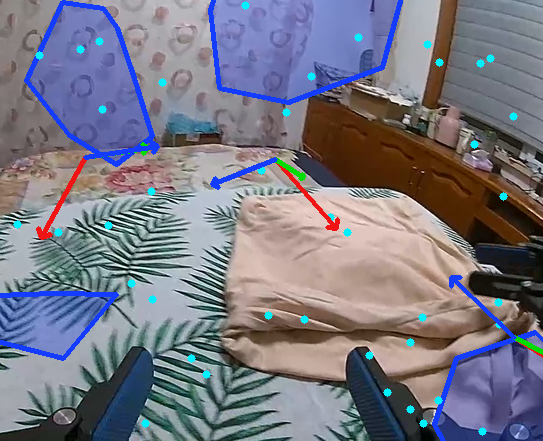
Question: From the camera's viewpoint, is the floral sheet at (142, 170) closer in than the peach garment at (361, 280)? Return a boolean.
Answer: False

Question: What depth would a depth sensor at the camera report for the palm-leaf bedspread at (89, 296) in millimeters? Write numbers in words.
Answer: Two hundred twenty-six millimetres

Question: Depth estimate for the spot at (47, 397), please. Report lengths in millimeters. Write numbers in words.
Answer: One hundred forty-two millimetres

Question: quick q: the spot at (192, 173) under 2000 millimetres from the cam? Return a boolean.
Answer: True

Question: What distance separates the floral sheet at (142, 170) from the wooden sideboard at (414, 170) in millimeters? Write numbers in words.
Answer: One thousand two hundred eighty-six millimetres

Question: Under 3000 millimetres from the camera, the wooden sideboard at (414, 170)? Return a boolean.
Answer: True

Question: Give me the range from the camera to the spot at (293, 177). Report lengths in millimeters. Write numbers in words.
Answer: One thousand three hundred eleven millimetres

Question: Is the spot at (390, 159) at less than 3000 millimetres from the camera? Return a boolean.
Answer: True

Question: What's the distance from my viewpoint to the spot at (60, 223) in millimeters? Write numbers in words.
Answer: Three hundred seven millimetres

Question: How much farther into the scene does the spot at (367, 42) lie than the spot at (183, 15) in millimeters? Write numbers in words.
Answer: Six hundred four millimetres

